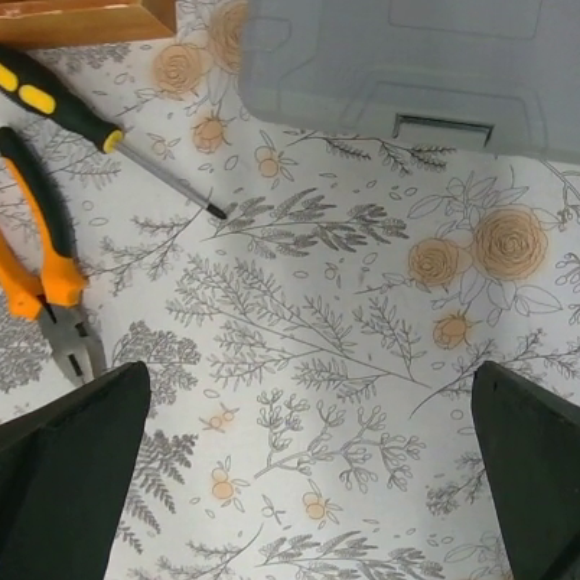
With col = 1 - int(2 * x / width), which index would the grey case @ (518, 52) get, column 1 or column 0?
Column 0.

Turning the photo upside down by flipping it top to bottom, on which side would the grey case @ (518, 52) appear, right or left?
Right.

